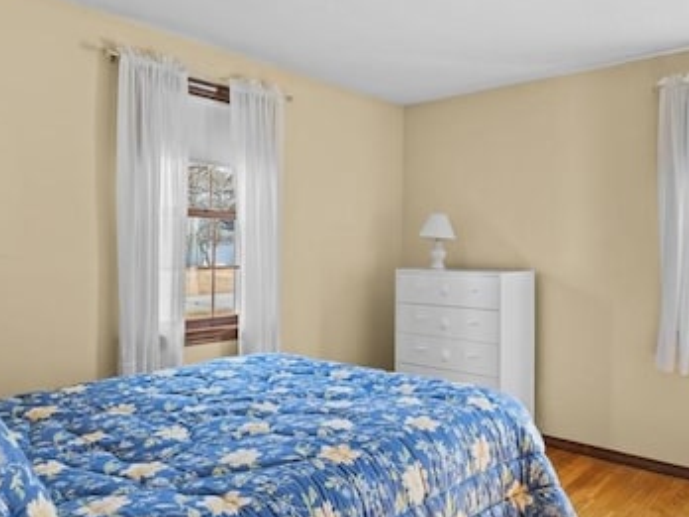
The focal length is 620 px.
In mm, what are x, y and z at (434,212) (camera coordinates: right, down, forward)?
(708, -356, 4767)

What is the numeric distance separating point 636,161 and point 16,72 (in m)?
3.43

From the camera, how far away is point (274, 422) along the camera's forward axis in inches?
78.7

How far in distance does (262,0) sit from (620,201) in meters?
2.43

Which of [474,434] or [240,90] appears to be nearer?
[474,434]

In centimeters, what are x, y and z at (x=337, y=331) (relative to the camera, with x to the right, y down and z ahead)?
(-4, 53, 453)

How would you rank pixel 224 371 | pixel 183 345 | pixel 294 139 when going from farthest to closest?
pixel 294 139
pixel 183 345
pixel 224 371

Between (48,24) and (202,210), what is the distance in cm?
125

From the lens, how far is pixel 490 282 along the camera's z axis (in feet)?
12.7

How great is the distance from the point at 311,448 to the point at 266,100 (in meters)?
2.69

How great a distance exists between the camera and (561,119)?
4.04 m

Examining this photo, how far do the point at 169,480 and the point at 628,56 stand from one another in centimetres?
348

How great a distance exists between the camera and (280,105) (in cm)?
400

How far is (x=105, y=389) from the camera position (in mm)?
2504

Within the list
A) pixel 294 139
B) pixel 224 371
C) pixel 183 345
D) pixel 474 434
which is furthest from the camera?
pixel 294 139

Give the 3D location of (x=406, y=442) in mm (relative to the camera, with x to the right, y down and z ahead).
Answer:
(187, 544, 1826)

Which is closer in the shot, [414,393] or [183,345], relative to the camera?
[414,393]

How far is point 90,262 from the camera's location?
3217 millimetres

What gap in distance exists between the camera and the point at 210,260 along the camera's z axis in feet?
12.6

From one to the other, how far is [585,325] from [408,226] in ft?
5.33

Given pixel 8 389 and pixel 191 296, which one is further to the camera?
pixel 191 296

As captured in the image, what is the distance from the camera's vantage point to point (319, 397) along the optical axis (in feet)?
7.62

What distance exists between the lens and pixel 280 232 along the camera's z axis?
3.98 metres
